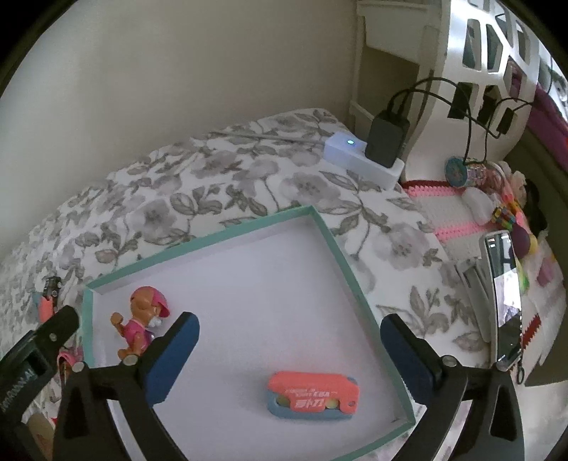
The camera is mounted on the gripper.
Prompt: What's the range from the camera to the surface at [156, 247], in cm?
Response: ~23.7 centimetres

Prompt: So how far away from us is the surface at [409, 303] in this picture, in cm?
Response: ~19.3 centimetres

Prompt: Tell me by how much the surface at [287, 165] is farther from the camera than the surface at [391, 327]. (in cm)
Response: ~20.9 centimetres

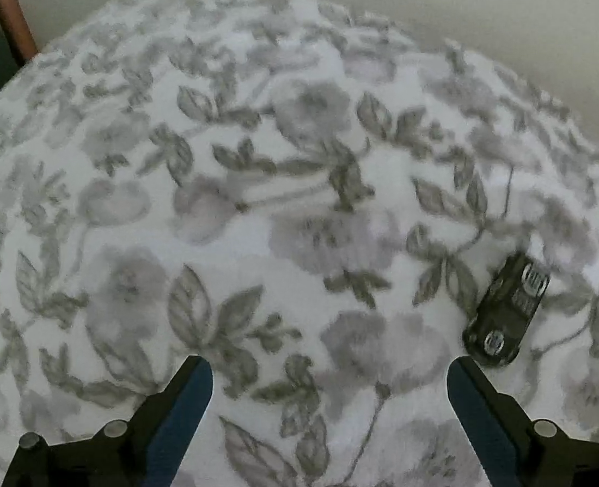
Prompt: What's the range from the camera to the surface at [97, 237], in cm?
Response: ~20.2 centimetres

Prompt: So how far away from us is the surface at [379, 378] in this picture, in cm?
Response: ~16.1 centimetres

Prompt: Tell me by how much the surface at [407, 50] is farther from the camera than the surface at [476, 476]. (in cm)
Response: ~15.0 centimetres

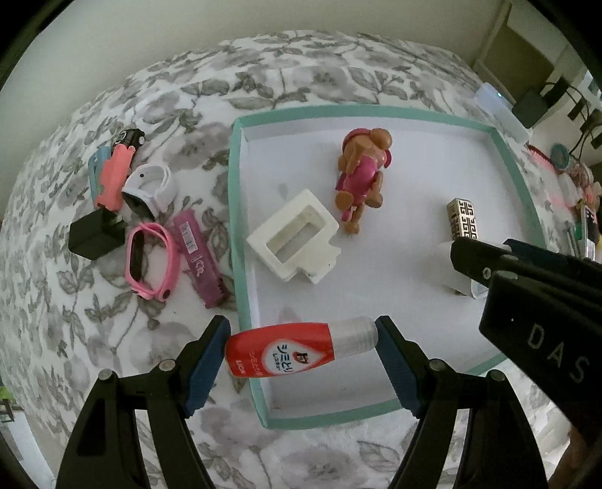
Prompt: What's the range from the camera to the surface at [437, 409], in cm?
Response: ~5.0 centimetres

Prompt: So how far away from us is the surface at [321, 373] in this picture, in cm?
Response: ~14.6 centimetres

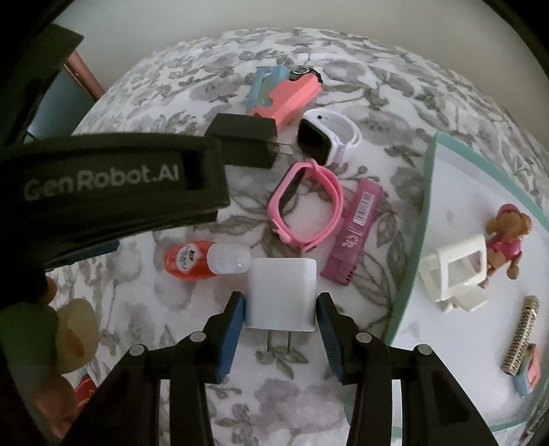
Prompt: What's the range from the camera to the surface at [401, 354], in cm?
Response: ~6.4 centimetres

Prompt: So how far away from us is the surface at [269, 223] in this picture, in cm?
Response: ~15.7 centimetres

